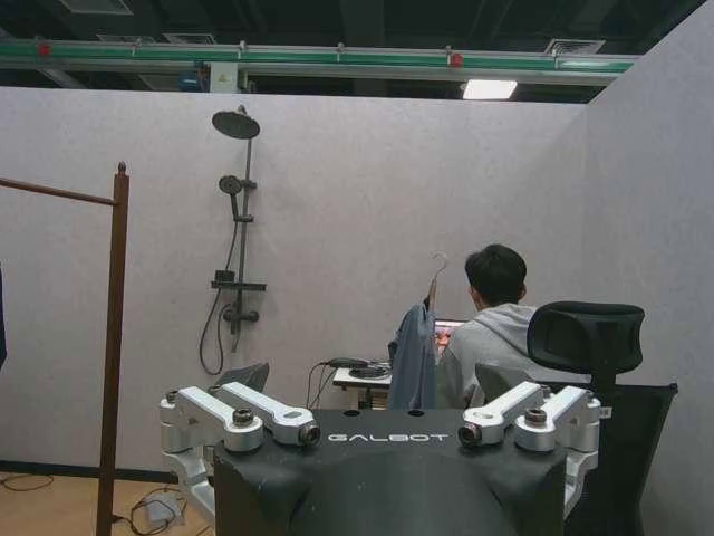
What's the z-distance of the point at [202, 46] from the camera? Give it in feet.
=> About 13.3 feet.
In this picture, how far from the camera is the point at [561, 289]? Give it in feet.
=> About 7.6 feet.
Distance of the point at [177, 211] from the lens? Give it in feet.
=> About 8.0 feet.
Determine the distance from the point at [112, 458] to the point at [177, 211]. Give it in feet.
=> About 4.4 feet.
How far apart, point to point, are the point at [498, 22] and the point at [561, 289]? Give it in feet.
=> About 10.3 feet.
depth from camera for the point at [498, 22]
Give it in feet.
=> About 13.8 feet.
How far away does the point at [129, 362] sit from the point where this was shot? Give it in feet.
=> About 8.0 feet.
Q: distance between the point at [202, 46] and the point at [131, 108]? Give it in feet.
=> About 6.5 feet.
